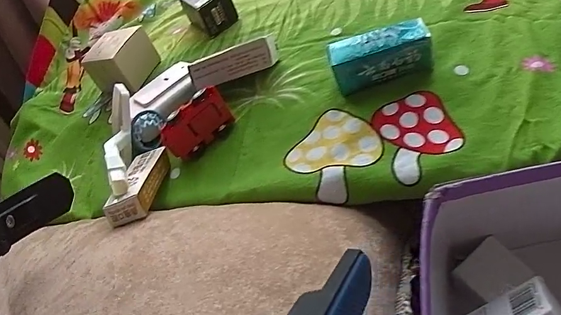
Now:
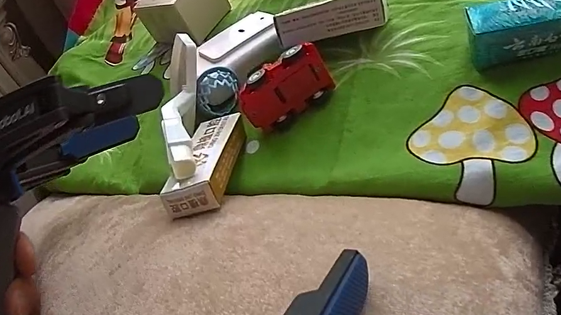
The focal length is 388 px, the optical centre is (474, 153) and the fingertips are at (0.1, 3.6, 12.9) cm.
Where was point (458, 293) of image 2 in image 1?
[299, 263]
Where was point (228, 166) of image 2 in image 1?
[154, 186]
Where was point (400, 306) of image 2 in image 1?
[254, 269]
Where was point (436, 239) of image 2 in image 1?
[291, 226]
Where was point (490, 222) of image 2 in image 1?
[343, 215]
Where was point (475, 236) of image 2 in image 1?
[325, 225]
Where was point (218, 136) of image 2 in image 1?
[147, 164]
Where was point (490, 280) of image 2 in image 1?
[330, 255]
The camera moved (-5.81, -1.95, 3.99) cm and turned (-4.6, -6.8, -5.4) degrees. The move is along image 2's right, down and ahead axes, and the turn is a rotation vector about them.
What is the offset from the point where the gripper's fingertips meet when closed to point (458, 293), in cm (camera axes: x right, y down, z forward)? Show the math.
Same point in image 1: (299, 263)
Lens distortion: too large to triangulate
Estimated depth ≈ 13.1 cm
Right of the camera ≈ -0.6 cm
Down from the camera ≈ 4.9 cm
Offset = (right, down, depth) - fingertips = (-0.6, 4.9, 13.1) - (0.1, 3.6, 12.9) = (-0.7, 1.3, 0.2) cm
Between the fingers? maybe
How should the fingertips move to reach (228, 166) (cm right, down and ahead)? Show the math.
Same point in image 1: (154, 186)
Lens distortion: significant, but it mostly cancels in the depth
Without the rotation = (154, 186) rotated by (4.6, 6.8, 5.4) degrees = (225, 128)
Parallax in y = 128 - 166 = -38 px
Pixels from centre = 128 - 153 = -25 px
Depth = (focal length × move down - pixels from centre × move ahead) / parallax = (388 × (-1.95) - (-25) × 3.99) / (-38) = (-756.6 - (-99.75)) / (-38) = -656.85 / (-38) = 17.3 cm
Right of the camera ≈ -12.8 cm
Down from the camera ≈ 0.7 cm
Offset = (right, down, depth) - fingertips = (-12.8, 0.7, 17.3) - (0.1, 3.6, 12.9) = (-12.9, -2.9, 4.4) cm
Between the fingers? no
